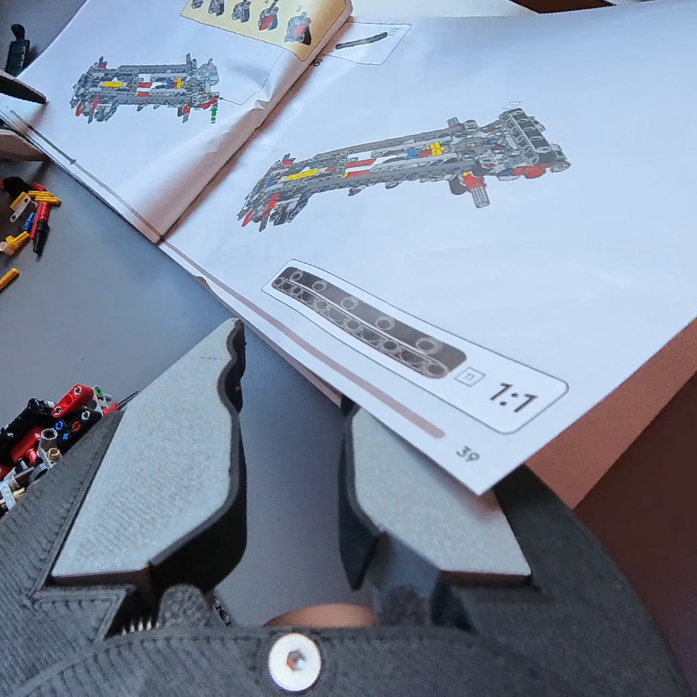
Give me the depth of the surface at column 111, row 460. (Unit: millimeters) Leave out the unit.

75

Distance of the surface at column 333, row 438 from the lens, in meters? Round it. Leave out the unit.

0.21

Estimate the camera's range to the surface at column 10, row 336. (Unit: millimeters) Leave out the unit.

276

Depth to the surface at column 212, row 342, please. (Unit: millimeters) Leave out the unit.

116

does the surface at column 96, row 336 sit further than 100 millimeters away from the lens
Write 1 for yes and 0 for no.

1

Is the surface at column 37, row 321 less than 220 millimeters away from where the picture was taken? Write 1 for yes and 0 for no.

0

